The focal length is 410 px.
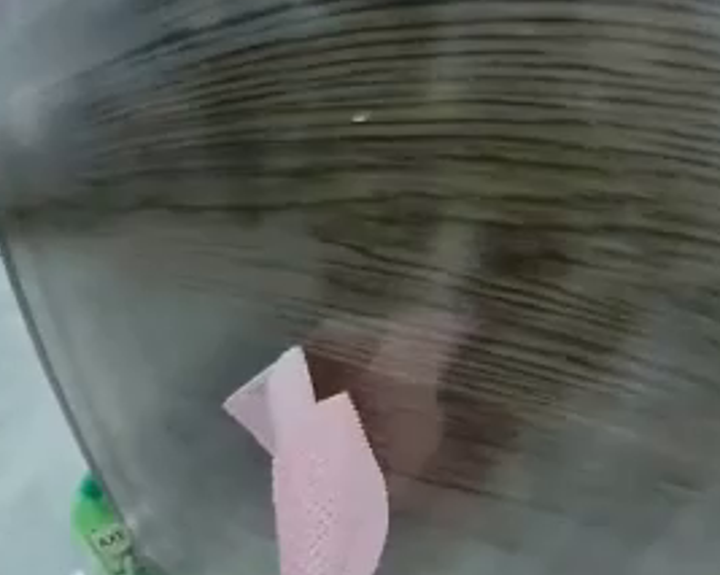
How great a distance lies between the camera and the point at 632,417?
88mm

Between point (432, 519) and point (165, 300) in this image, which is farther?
point (165, 300)

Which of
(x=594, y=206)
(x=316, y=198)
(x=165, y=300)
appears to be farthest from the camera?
(x=165, y=300)

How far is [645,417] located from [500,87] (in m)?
0.08

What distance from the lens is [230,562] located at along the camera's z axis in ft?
0.73

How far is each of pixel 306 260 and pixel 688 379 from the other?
100 millimetres

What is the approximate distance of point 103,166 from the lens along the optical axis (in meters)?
0.14

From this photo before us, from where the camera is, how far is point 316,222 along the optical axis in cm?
10.9

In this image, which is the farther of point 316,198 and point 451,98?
point 316,198

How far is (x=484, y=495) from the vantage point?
0.12 m

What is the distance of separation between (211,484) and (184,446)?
0.084 feet

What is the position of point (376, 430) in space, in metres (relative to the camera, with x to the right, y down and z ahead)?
(0.006, 0.045, 0.125)

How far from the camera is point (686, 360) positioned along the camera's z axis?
0.08m

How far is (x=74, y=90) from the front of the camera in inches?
5.13

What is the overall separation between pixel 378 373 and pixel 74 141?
14.7cm

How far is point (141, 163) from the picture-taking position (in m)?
0.13

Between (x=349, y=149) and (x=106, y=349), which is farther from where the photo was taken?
(x=106, y=349)

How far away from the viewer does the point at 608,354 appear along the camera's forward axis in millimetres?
87

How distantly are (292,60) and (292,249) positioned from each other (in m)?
0.05

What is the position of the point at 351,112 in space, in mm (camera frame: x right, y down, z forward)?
(-1, -41, 95)

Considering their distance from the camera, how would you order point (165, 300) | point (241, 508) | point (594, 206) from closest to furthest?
point (594, 206) < point (165, 300) < point (241, 508)

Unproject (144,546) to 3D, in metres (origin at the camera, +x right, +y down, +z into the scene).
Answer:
(-0.208, 0.243, 0.306)

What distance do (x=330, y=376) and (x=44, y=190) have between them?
0.16 metres
